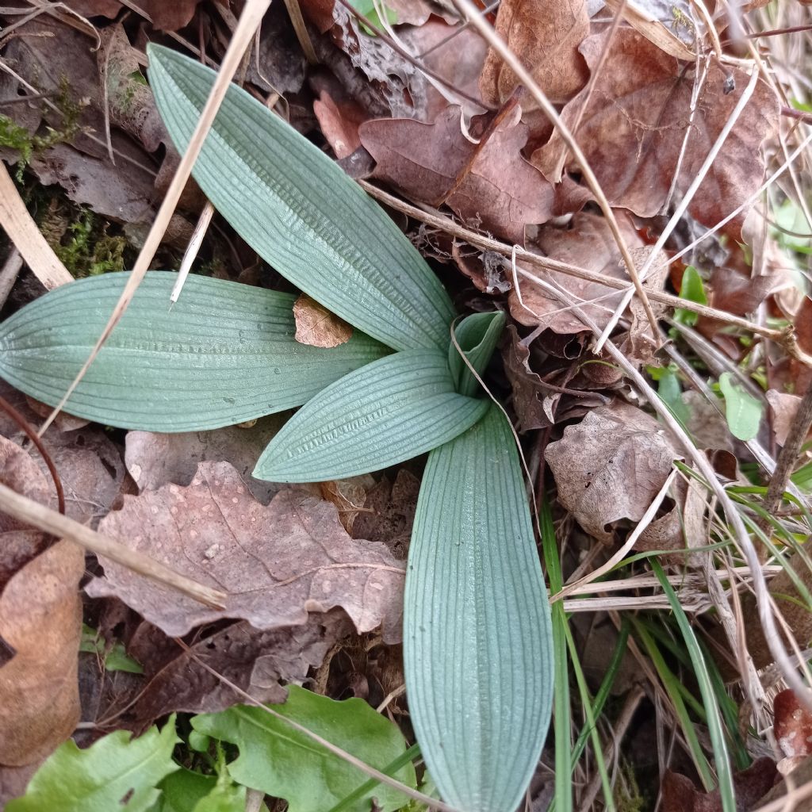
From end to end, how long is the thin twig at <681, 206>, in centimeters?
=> Around 6.3 centimetres, longest side.
